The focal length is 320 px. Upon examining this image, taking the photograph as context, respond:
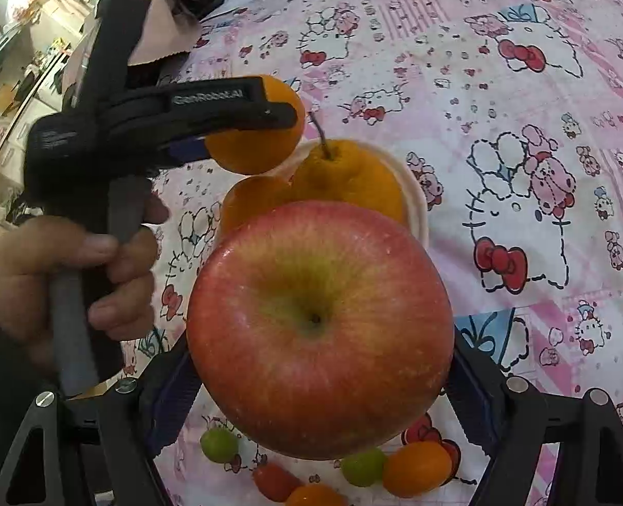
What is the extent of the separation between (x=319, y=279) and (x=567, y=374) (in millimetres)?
193

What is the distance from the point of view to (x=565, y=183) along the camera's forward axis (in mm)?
181

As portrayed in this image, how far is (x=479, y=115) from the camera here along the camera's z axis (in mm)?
237

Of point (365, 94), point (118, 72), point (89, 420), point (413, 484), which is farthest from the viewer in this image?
point (365, 94)

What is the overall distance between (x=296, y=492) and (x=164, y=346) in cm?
20.7

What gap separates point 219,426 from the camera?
0.840 ft

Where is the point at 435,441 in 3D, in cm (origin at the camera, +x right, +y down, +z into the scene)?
(8.5, 13.3, 18.0)

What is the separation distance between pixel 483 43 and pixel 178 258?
42.5cm

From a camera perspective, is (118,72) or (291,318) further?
(118,72)

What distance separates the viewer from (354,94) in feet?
1.038

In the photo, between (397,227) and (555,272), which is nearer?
(397,227)

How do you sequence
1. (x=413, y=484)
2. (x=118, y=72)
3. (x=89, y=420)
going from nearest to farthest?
(x=89, y=420) < (x=118, y=72) < (x=413, y=484)

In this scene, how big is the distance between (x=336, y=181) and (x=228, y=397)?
0.144m

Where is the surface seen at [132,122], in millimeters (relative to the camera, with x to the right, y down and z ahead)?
(-79, -56, 114)

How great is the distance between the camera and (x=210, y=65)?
18.43 inches

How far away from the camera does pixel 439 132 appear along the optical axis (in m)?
0.253

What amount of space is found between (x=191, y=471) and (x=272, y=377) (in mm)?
285

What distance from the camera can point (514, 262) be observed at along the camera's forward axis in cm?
19.4

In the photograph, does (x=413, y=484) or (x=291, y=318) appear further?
(x=413, y=484)

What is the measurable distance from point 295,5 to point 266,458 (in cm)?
64.7

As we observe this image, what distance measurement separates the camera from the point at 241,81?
0.141 m

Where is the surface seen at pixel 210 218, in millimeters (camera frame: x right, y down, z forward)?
(-116, -38, 349)

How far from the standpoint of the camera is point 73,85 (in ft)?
1.151
